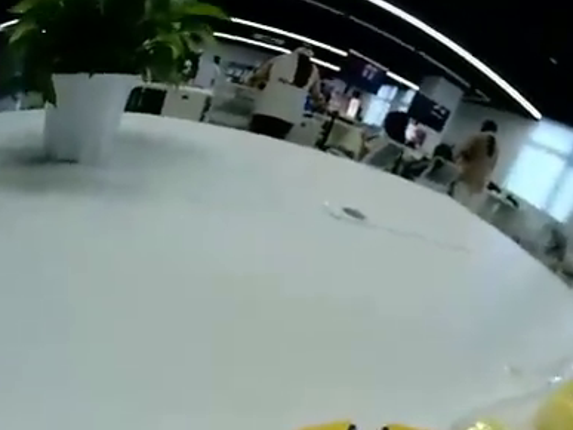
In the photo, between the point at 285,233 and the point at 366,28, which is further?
the point at 366,28

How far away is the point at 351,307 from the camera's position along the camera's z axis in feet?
0.818

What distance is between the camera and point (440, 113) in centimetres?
333.6

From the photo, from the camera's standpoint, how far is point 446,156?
2.780m

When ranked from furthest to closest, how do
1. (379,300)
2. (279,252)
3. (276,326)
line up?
(279,252) → (379,300) → (276,326)

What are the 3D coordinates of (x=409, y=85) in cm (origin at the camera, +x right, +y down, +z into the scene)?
(235.4, -283.7, 588.1)

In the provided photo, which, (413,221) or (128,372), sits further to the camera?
(413,221)

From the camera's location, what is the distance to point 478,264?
18.33 inches

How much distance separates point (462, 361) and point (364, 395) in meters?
0.113

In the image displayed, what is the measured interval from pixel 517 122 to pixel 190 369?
6234mm

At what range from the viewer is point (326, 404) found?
0.152 metres

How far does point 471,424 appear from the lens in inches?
5.76

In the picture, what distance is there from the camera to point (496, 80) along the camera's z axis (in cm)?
369.2

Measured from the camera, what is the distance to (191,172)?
17.74 inches

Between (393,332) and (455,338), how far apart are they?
0.232ft

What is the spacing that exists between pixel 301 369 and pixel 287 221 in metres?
0.223

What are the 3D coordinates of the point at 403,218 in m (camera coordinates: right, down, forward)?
(0.219, 0.004, 0.566)

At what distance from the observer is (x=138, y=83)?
2770 millimetres

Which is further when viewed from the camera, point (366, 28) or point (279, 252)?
point (366, 28)

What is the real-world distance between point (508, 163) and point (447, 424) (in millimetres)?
5771

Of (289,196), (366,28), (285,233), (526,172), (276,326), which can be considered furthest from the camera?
(366,28)

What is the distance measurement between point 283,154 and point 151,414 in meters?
0.680

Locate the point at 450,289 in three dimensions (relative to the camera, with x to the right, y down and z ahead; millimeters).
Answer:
(198, 88, 336)
